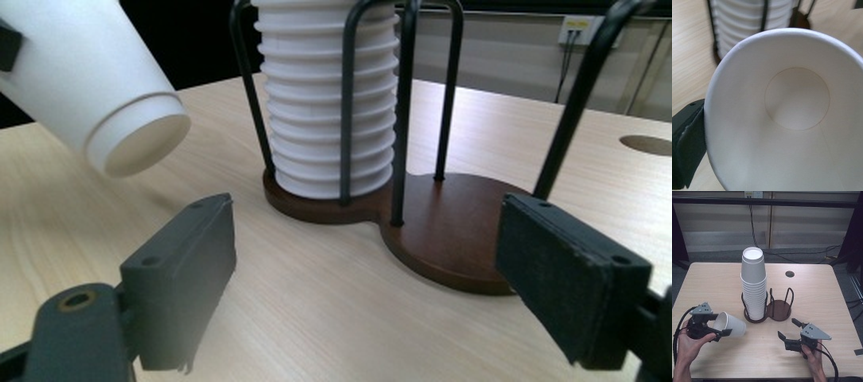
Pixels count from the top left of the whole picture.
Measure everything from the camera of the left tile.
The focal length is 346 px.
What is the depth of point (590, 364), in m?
0.068
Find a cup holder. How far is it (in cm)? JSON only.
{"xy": [447, 232], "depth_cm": 19.6}
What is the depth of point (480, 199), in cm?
22.4
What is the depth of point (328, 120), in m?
0.196
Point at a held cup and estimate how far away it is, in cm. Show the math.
Location: (86, 81)
Endpoints: (28, 113), (141, 41)
Apparent span = √((141 - 28)² + (113 - 41)²) = 134 px
Physical span ≈ 7.3 cm
Distance = focal length × physical span / apparent span = 346 × 7.3 / 134 = 18.8 cm
